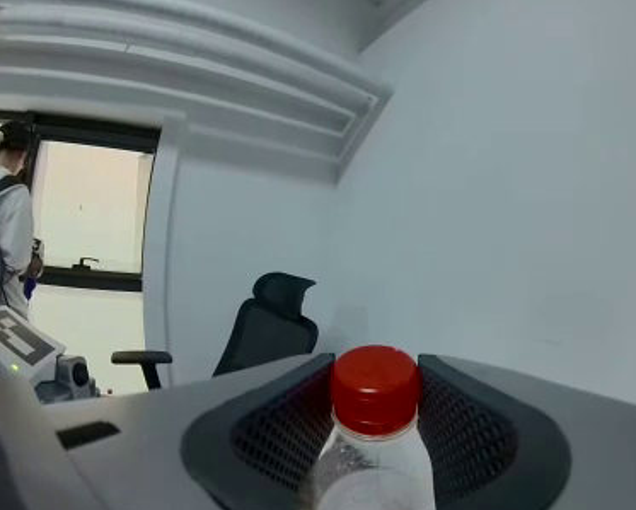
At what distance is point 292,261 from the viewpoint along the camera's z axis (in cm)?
154.6

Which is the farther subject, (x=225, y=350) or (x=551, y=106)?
(x=225, y=350)

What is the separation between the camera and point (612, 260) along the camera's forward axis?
1.169ft

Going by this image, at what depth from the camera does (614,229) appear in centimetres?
35.0

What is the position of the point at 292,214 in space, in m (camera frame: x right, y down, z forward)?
(-0.153, -0.235, 1.514)

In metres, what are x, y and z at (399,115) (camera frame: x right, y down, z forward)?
(0.362, -0.655, 1.056)

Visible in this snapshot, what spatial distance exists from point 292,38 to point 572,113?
1.07 metres

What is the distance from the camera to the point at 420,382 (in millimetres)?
96

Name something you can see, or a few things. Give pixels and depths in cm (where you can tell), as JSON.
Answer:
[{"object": "clear plastic bottle", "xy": [375, 505]}, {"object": "red cap", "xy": [375, 393], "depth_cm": 9.2}]

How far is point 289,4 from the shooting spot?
49.28 inches

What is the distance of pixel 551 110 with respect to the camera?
18.13 inches

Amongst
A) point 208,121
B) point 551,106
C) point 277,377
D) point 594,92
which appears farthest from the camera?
point 208,121

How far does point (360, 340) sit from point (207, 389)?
1.29 m

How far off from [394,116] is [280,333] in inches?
43.08

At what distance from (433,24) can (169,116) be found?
4.491 feet

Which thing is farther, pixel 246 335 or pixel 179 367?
pixel 179 367

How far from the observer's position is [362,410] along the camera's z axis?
93 millimetres

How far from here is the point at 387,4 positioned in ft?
4.34
